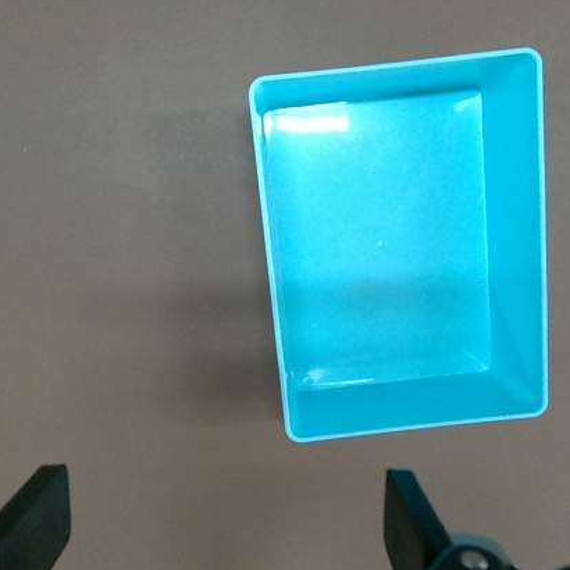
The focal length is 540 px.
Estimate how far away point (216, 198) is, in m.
0.548
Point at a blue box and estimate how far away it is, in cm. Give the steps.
Location: (401, 170)
Edge pixels: (267, 260), (544, 230)
Size in the image = √((544 − 267)² + (260 − 230)²) = 279 px
Actual size ≈ 25.9 cm
Depth = focal length × actual size / size in the image = 540 × 25.9 / 279 = 50.1 cm
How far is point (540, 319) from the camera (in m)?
0.476
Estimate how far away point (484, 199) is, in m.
0.551
